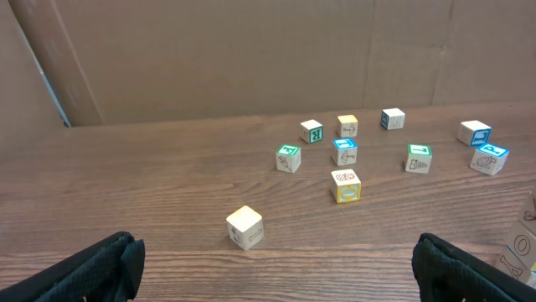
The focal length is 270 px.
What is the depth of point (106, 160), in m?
0.504
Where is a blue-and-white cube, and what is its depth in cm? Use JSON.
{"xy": [345, 146], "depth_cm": 41.7}
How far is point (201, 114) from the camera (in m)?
0.660
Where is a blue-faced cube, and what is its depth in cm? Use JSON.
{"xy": [490, 156], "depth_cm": 36.7}
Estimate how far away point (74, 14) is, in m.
0.569
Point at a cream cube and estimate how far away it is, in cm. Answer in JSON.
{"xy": [244, 221], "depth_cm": 29.7}
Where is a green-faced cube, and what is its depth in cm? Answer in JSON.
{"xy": [420, 151], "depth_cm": 38.5}
